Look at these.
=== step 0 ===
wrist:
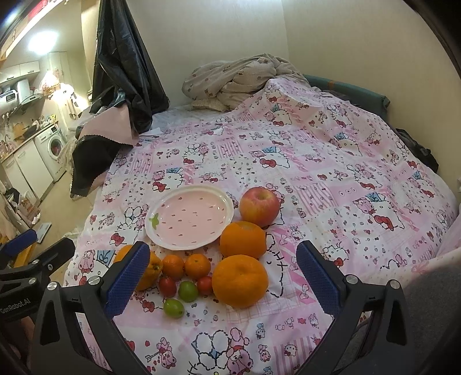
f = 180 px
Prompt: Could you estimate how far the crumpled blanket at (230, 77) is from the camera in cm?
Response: 97.5 cm.

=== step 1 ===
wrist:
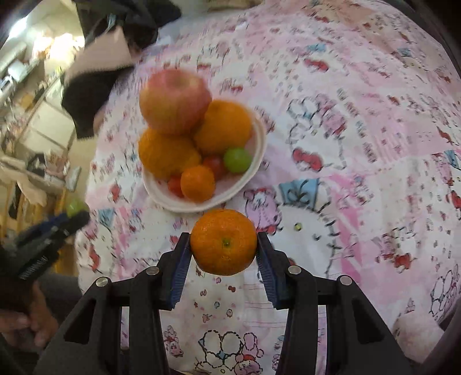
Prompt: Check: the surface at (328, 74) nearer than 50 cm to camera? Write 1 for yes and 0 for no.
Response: 1

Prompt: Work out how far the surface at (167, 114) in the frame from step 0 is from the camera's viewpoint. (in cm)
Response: Depth: 132.4 cm.

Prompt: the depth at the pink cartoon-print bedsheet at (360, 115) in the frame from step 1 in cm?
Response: Depth: 18.9 cm.

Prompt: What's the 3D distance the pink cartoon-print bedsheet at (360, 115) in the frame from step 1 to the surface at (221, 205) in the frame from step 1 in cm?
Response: Just about 24.9 cm.

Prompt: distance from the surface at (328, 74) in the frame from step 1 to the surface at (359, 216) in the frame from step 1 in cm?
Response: Looks like 25.6 cm.

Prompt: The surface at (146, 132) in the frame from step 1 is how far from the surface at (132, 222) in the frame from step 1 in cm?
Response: It's about 14.4 cm.

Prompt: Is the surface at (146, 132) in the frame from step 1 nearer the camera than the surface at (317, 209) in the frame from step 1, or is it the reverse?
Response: The surface at (317, 209) in the frame from step 1, I think.

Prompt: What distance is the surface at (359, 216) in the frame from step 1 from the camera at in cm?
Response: Maybe 15.9 cm.

